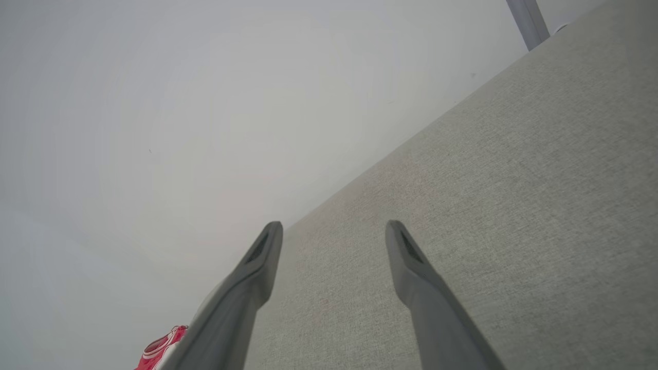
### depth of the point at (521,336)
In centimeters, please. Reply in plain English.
From the viewpoint of this photo, the point at (521,336) is 15.1 centimeters away.

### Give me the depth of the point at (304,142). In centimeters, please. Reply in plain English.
The z-distance from the camera to the point at (304,142) is 60.4 centimeters.

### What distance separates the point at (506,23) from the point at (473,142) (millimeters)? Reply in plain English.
Measured in 3D, the distance from the point at (506,23) to the point at (473,142) is 343 millimeters.

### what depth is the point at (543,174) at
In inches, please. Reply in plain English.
The point at (543,174) lies at roughly 8.0 inches from the camera.

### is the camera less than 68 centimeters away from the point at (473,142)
Yep.

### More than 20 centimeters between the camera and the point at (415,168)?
Yep.

